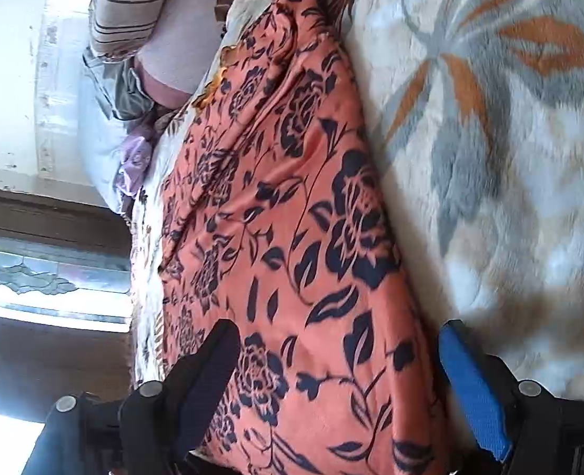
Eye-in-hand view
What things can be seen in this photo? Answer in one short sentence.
A coral cloth with dark flowers, a pale patterned cover, some bundled fabric or cushions, and two gripper fingers are in view.
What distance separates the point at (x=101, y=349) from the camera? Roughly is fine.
44 in.
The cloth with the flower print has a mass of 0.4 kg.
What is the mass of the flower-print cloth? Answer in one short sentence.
The flower-print cloth has a mass of 0.4 kg.
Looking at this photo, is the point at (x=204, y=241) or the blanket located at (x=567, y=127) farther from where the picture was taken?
The point at (x=204, y=241).
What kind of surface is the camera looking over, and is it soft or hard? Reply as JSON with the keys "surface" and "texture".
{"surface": "bed or similar surface covered in patterned fabric", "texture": "soft"}
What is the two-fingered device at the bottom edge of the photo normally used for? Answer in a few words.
Gripping and picking up objects.
